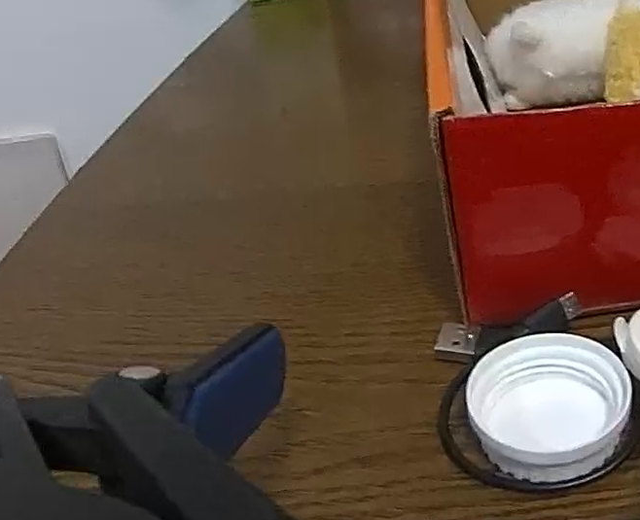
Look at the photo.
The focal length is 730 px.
Of the spot at pixel (x=144, y=314) and the spot at pixel (x=523, y=433), which is a longer way from the camera?
The spot at pixel (x=144, y=314) is deeper.

I want to know how far the spot at pixel (x=361, y=345) is from the camera.
The depth is 0.226 metres.

Quick one: the spot at pixel (x=373, y=49) or the spot at pixel (x=370, y=404), which is farther out from the camera?
It's the spot at pixel (x=373, y=49).

How far back from the lens is the spot at pixel (x=188, y=330)?
I'd estimate 0.252 metres.

